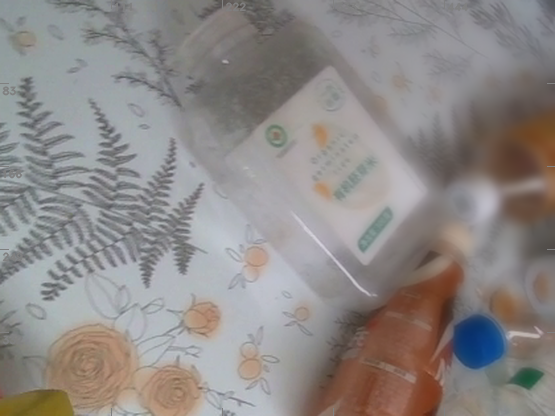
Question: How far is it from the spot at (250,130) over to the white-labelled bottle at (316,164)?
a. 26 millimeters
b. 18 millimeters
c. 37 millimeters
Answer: c

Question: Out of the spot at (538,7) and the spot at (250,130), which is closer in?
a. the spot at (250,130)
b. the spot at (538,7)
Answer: a

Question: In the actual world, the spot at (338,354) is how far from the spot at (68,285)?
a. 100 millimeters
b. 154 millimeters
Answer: b

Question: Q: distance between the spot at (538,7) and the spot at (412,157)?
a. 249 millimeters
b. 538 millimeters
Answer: a

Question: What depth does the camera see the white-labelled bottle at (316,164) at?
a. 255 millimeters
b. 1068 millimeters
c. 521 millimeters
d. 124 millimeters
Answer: a

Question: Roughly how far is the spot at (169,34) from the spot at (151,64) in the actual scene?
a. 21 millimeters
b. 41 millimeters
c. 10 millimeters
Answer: a

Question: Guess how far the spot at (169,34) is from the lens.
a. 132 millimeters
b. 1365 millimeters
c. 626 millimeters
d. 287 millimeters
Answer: d

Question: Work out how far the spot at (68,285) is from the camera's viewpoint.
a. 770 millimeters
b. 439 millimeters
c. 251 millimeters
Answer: c

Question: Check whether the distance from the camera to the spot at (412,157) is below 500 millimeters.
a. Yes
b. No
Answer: a

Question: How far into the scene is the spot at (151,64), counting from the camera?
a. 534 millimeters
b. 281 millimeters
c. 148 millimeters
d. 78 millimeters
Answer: b

